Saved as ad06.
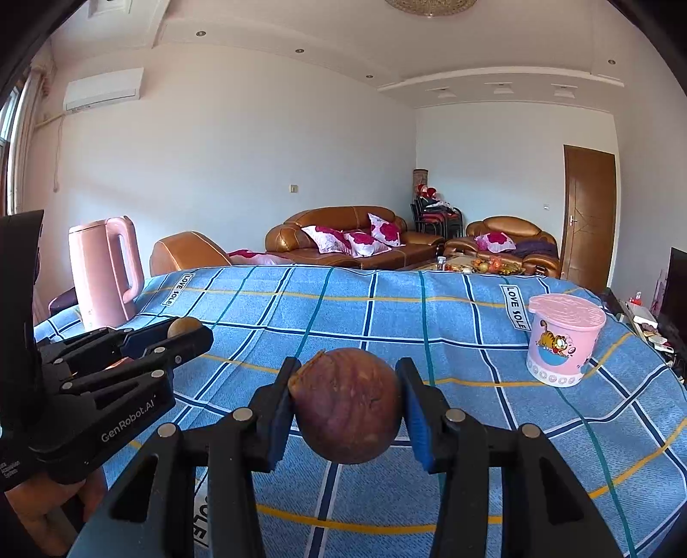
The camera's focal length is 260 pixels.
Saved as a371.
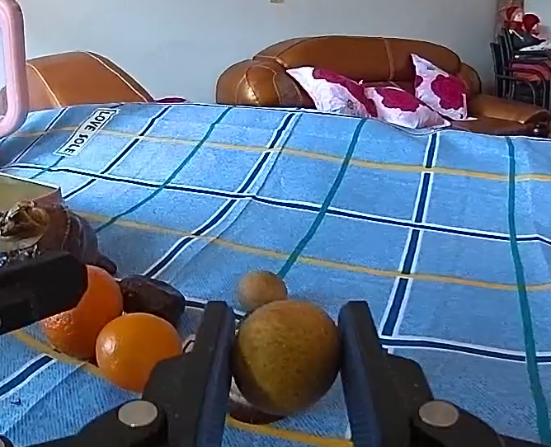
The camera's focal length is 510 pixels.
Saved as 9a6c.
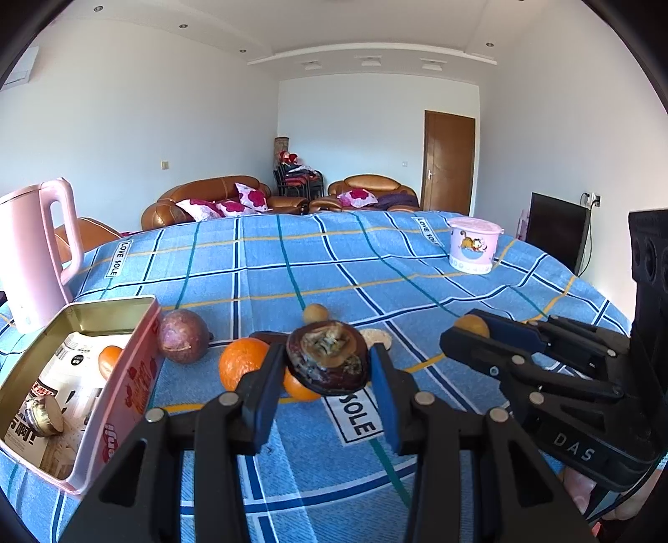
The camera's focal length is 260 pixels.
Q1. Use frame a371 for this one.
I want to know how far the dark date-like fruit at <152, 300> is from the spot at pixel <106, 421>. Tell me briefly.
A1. Looks like 7.1 inches.

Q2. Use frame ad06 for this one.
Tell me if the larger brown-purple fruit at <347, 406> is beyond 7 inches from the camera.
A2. No.

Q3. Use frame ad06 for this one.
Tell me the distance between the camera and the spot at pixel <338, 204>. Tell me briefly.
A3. Maybe 125.7 inches.

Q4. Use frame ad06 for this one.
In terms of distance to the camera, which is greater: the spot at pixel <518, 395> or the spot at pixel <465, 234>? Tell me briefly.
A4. Looks like the spot at pixel <465, 234>.

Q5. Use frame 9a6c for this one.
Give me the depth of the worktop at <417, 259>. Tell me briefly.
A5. I'd say 17.3 inches.

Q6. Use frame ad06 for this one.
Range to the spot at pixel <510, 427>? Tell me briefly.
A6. Depth: 7.1 inches.

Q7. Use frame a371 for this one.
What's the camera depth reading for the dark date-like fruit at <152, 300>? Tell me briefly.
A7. Somewhere near 10.1 inches.

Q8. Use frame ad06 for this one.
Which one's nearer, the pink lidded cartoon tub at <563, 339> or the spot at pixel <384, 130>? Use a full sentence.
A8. It looks like the pink lidded cartoon tub at <563, 339> is nearer.

